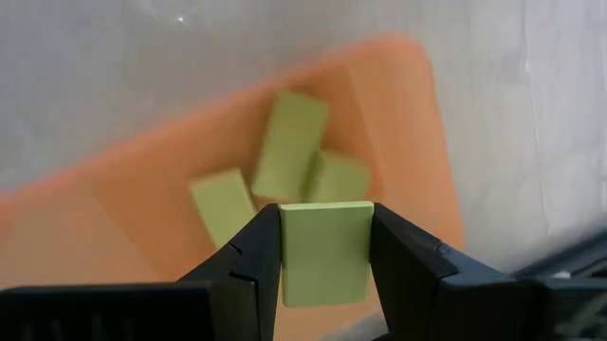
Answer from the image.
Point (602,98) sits 23 cm from the camera.
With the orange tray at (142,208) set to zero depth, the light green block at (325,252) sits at -9 cm.
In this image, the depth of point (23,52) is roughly 15 cm.
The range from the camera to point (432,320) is 6 cm.
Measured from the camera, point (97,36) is 15 cm away.
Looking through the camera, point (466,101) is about 21 cm away.
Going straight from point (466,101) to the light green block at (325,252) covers 17 cm.
